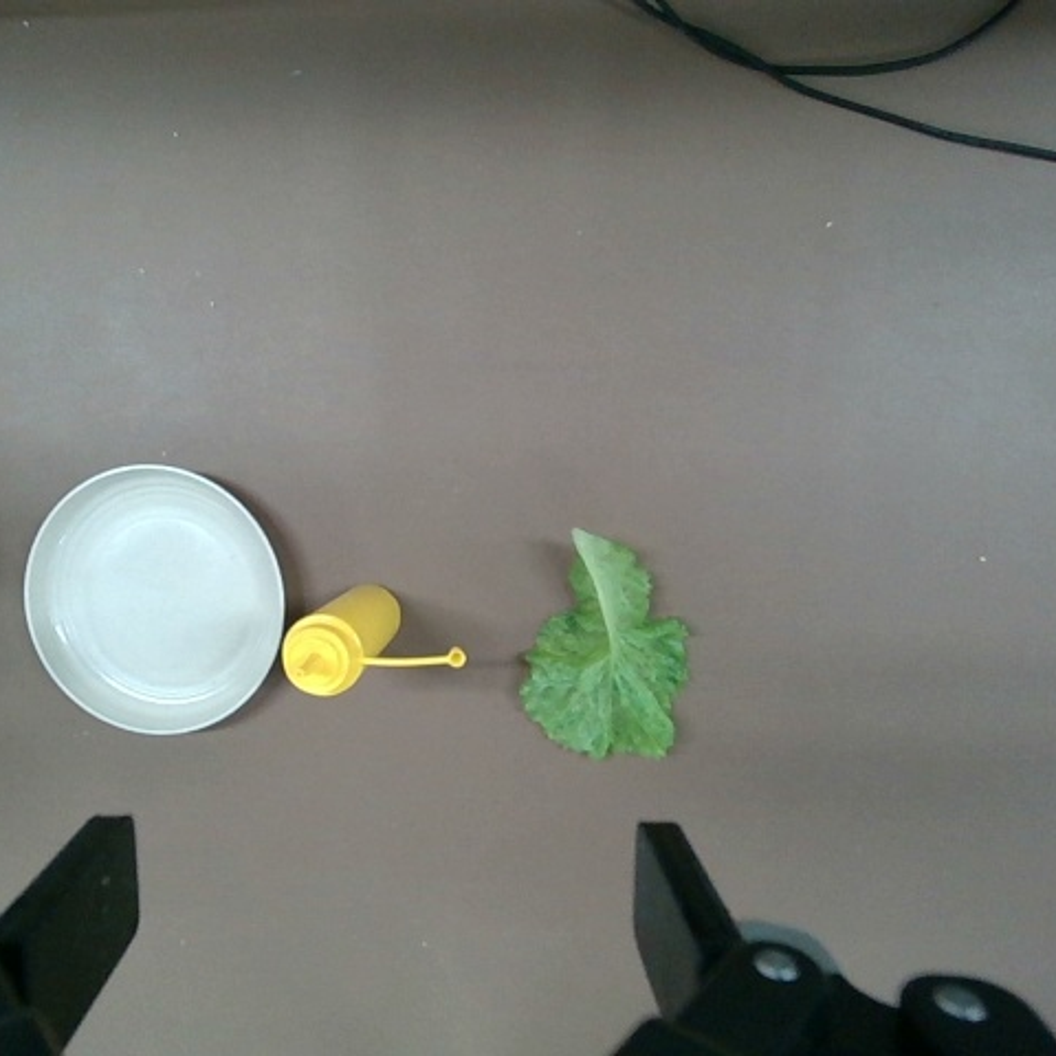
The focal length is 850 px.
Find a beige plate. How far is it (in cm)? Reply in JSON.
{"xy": [155, 597], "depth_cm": 63.7}
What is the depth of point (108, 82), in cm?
61.2
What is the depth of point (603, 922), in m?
0.63
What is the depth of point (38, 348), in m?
0.64
